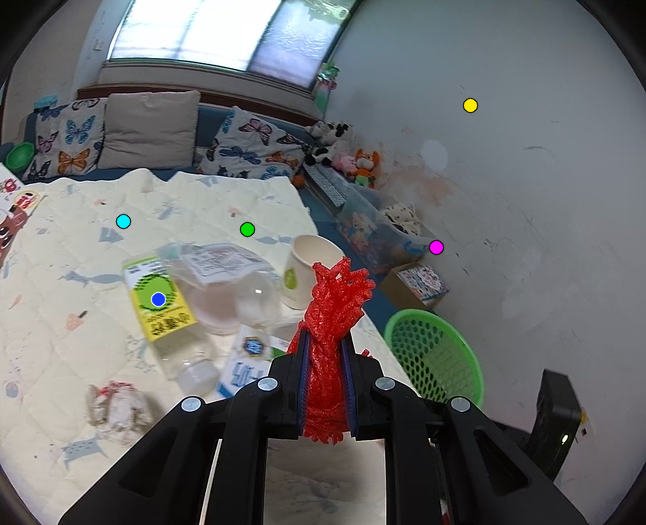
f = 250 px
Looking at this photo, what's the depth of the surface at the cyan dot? 302 millimeters.
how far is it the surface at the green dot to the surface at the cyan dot 225 millimeters.
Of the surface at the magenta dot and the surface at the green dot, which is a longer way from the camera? The surface at the magenta dot.
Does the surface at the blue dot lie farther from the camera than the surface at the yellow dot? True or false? False.
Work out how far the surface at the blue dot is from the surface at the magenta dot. 1156 millimeters.
